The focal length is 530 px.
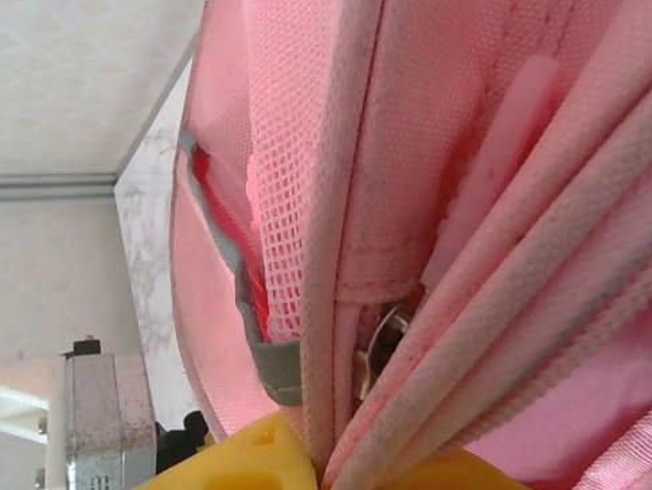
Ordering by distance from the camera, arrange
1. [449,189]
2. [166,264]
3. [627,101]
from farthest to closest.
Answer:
[166,264], [449,189], [627,101]

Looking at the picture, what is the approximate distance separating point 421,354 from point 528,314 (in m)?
0.015

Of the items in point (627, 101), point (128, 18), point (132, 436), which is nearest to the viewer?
point (627, 101)

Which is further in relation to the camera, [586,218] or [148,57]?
[148,57]

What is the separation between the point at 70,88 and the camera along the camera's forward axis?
56.9 cm

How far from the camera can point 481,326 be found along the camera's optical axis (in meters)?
0.065

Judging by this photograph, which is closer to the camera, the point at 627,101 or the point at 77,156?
the point at 627,101

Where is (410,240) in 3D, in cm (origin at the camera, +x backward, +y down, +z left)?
(-7.9, -0.1, -1.3)

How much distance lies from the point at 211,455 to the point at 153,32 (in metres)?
0.520

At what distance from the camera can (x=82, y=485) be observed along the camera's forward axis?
0.487 feet

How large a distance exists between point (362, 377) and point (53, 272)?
800mm

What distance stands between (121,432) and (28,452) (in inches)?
26.51

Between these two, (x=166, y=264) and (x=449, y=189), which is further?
(x=166, y=264)

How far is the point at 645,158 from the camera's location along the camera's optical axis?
0.199ft

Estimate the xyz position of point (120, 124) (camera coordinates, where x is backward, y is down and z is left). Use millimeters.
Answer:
(-685, -155, 265)

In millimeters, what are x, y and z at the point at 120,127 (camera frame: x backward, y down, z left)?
(-694, -154, 269)

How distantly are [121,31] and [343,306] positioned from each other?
512 millimetres

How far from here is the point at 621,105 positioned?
0.061 m

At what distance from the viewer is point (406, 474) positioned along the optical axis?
0.231 ft

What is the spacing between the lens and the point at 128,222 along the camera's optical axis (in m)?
0.746

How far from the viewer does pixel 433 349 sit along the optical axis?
6.7 cm

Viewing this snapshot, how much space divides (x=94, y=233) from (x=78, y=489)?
733mm

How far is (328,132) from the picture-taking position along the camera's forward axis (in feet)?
0.232
